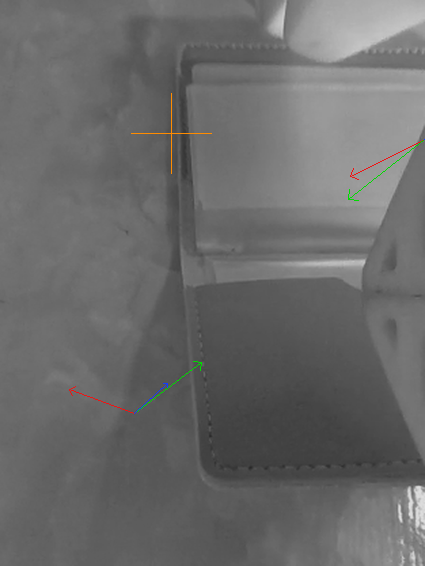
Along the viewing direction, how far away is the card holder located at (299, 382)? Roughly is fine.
14 centimetres
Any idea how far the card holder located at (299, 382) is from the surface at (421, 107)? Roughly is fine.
11 centimetres
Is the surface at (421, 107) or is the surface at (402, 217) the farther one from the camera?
The surface at (421, 107)
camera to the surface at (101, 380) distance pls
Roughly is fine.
14 centimetres
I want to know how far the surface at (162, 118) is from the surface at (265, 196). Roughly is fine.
4 centimetres
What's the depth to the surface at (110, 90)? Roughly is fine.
18 centimetres
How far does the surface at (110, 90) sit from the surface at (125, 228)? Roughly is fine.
5 centimetres
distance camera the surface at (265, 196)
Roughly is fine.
17 centimetres
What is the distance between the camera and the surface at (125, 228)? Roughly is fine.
16 centimetres
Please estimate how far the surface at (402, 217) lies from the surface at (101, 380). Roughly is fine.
9 centimetres
